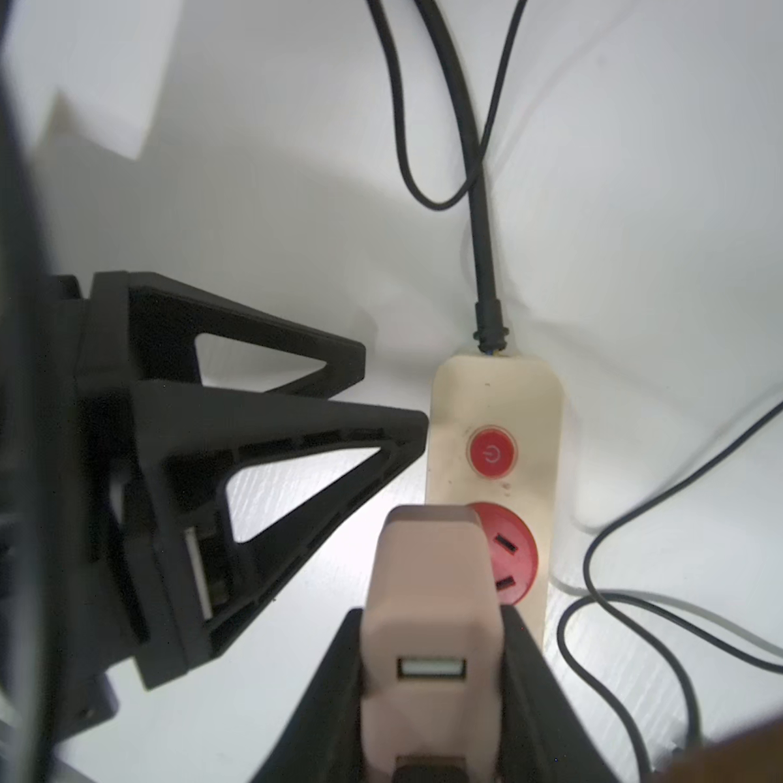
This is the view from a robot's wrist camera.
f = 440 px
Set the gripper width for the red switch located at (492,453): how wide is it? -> 1.8cm
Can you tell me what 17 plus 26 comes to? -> 17 plus 26 is 43.
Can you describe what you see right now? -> I see a cream power strip with a red button and a red socket on a white surface, with black cables around it, a black gripper on the left and a pink-beige block in front of the strip.
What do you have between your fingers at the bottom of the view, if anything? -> A pink-beige block with a small slot
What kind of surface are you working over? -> A plain white surface
